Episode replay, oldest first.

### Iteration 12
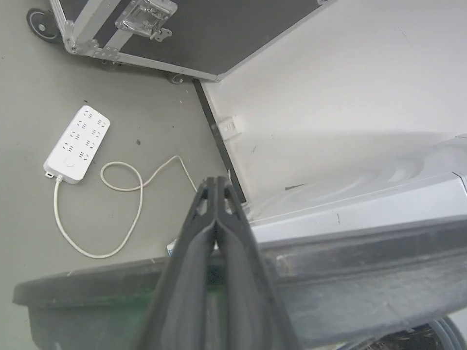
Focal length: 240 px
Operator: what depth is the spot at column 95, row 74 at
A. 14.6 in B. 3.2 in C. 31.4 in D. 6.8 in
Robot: C. 31.4 in
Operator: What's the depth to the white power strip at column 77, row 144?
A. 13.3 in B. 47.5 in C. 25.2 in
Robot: C. 25.2 in
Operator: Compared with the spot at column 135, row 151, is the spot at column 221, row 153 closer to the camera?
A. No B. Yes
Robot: A. No
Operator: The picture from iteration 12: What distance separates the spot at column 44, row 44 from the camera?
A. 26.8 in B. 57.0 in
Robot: A. 26.8 in
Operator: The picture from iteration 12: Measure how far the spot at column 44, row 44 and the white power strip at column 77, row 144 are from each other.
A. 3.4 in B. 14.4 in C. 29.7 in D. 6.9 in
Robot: B. 14.4 in

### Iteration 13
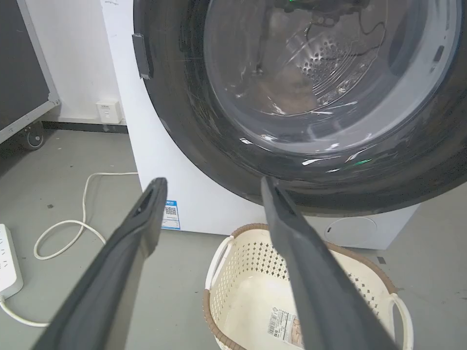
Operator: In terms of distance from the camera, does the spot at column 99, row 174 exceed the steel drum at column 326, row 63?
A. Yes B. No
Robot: A. Yes
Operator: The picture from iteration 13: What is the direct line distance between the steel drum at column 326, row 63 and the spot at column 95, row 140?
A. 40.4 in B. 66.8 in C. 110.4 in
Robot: A. 40.4 in
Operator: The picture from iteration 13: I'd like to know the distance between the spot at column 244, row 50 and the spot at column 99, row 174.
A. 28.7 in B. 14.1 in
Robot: A. 28.7 in
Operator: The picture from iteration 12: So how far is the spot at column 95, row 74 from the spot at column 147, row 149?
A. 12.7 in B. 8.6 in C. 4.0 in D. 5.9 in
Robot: A. 12.7 in
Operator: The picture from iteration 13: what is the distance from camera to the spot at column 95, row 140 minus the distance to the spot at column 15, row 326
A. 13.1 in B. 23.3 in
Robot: B. 23.3 in
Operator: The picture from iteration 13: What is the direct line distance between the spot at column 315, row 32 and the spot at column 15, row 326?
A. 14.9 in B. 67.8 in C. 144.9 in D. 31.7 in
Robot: D. 31.7 in
